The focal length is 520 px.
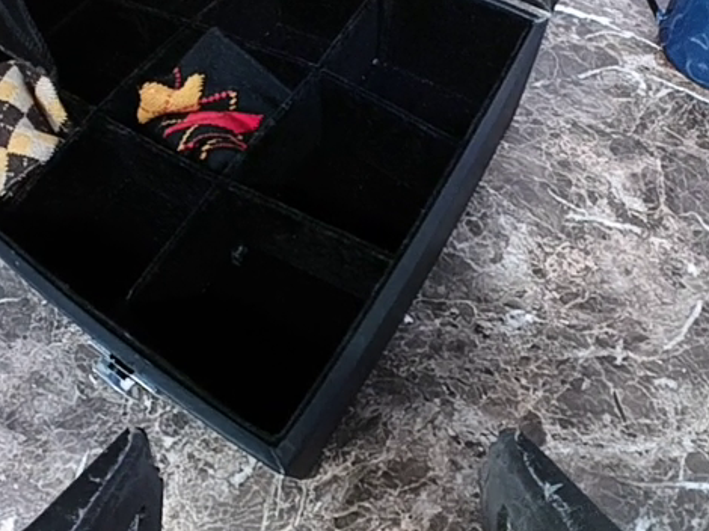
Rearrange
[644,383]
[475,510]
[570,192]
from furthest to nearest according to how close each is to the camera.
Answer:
[570,192] → [644,383] → [475,510]

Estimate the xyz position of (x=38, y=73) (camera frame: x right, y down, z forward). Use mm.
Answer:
(-162, -98, 219)

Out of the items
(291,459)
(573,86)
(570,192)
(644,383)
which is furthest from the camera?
(573,86)

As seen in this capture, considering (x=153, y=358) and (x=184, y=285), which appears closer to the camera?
(x=153, y=358)

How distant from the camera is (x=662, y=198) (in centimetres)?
27.9

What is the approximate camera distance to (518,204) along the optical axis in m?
0.274

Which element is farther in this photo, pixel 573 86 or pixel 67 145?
pixel 573 86

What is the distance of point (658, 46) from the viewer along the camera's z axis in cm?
34.1

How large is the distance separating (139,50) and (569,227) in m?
0.284

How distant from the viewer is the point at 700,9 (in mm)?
280

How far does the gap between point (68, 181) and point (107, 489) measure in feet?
0.666

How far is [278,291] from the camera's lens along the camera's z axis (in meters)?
0.244

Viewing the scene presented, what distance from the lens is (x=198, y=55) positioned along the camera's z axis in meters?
0.242

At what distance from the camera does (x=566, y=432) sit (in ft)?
0.728

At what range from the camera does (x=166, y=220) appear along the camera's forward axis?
258 mm

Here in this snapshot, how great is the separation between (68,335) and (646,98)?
1.292 feet

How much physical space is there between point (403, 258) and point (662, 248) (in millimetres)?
186

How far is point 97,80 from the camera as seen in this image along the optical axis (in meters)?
0.293

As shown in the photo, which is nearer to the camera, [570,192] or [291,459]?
[291,459]

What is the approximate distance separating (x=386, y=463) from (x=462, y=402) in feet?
0.145

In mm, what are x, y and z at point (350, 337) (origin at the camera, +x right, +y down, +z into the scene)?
(-1, 23, 164)

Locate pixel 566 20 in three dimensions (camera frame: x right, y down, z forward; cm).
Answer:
(16.7, -18.6, 34.6)

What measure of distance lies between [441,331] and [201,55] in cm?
18.3
